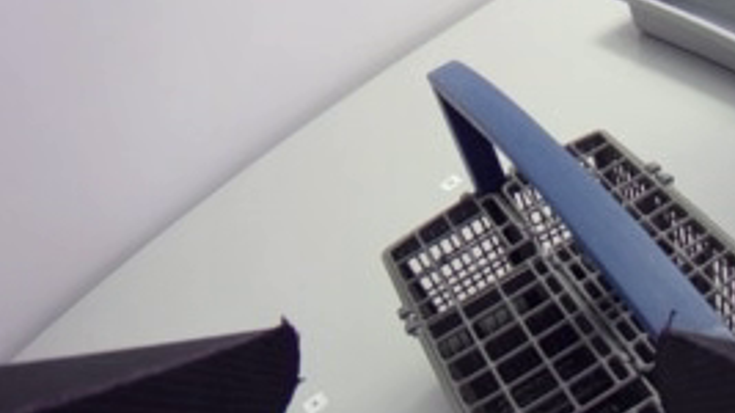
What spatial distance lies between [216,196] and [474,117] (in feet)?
1.837

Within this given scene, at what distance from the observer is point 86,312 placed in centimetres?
70.2

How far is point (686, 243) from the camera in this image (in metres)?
0.265

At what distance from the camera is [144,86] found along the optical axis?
2.245 ft

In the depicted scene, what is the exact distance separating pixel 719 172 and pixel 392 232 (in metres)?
0.284

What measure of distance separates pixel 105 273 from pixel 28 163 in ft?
0.577

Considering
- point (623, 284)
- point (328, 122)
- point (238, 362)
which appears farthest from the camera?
point (328, 122)

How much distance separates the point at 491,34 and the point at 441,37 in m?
0.076

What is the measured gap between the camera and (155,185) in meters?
0.740

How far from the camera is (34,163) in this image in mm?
658

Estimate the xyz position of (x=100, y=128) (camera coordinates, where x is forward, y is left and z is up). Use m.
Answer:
(0.679, 0.315, 0.086)

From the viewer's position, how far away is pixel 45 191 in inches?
26.66

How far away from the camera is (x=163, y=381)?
0.071 metres

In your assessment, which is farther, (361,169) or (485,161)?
(361,169)

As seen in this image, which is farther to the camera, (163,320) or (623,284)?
(163,320)

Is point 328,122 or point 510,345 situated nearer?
point 510,345

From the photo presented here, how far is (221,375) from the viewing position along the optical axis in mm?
84

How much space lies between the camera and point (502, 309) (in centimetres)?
29.0

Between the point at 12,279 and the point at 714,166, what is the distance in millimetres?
780

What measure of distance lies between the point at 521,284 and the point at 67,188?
0.590 m

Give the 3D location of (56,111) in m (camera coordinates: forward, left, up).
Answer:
(0.647, 0.360, 0.102)

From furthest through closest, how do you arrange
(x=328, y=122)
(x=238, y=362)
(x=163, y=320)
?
1. (x=328, y=122)
2. (x=163, y=320)
3. (x=238, y=362)

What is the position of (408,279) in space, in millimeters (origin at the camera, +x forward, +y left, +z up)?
(332, -22, -39)
